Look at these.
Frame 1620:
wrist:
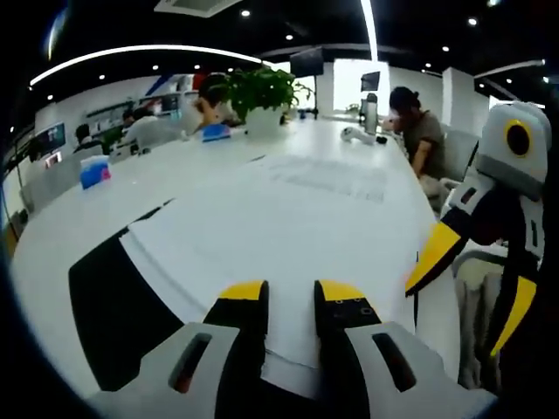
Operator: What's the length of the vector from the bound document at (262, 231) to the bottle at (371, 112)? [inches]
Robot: 37.8
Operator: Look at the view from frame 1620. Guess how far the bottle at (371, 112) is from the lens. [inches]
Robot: 32.7
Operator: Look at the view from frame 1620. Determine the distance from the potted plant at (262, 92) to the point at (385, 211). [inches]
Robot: 23.8
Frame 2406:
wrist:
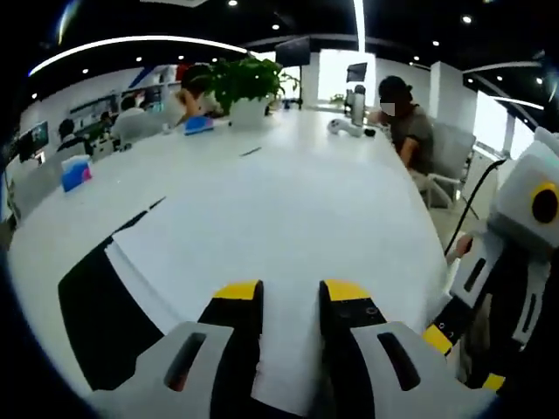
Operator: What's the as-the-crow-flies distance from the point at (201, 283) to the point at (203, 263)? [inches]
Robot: 0.8
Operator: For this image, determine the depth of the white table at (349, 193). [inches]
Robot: 9.1
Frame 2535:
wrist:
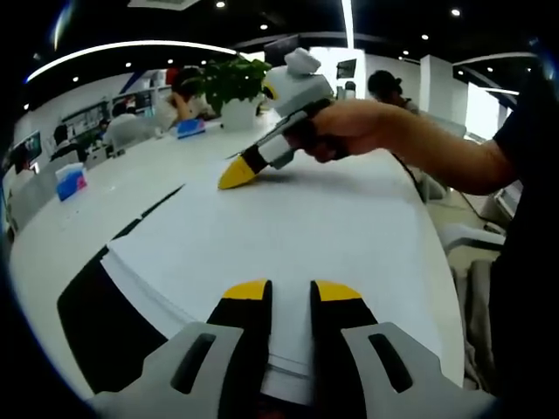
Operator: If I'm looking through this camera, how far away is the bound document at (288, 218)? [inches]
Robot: 7.3
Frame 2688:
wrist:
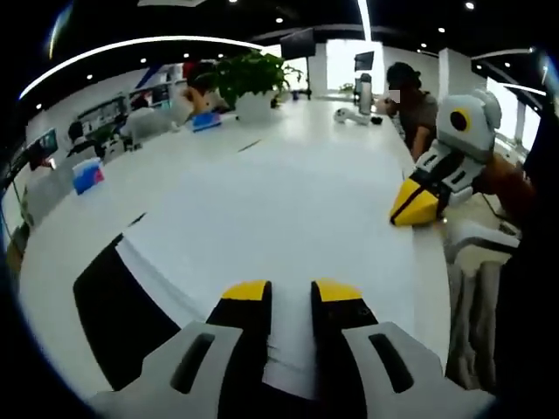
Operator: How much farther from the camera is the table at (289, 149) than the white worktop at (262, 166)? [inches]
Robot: 2.3
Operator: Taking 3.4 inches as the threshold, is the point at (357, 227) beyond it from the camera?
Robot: Yes.
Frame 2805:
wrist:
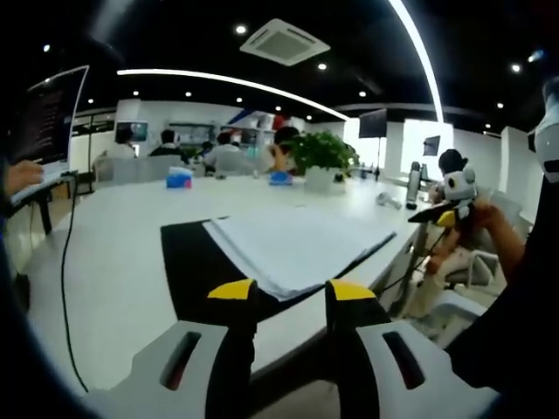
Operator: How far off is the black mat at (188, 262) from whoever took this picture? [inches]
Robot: 9.6
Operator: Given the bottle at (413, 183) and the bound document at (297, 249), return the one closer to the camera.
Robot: bound document
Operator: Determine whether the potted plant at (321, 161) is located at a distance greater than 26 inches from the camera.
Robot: Yes.
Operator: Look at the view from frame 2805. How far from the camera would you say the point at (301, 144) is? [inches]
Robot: 35.1
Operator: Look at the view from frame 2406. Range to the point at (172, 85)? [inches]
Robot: 139.6
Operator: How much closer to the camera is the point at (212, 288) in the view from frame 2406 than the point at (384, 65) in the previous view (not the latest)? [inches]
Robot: 130.5
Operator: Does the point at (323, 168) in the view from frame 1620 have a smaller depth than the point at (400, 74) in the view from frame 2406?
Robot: Yes.
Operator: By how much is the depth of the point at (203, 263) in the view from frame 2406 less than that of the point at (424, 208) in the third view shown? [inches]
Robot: 2.8
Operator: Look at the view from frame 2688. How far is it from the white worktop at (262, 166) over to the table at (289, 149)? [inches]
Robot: 3.4
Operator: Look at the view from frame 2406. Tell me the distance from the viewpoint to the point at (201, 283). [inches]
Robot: 4.6
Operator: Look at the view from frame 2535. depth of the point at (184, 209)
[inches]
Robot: 7.9
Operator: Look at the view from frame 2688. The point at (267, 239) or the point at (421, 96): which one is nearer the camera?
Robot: point at (267, 239)
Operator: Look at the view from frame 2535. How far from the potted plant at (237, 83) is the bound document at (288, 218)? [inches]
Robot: 22.9
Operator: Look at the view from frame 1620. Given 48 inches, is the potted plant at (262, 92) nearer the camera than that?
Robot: Yes.
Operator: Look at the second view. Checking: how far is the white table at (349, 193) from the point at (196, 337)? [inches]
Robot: 8.8
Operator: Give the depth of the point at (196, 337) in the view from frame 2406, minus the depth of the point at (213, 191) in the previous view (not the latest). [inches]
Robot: -7.4
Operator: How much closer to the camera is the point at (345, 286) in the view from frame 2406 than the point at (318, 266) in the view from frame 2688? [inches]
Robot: 1.5
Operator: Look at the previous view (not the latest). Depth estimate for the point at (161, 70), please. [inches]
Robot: 120.6
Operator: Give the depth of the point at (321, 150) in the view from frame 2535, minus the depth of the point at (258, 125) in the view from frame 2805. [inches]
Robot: -207.1
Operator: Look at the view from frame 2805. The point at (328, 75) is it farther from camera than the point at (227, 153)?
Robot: Yes.
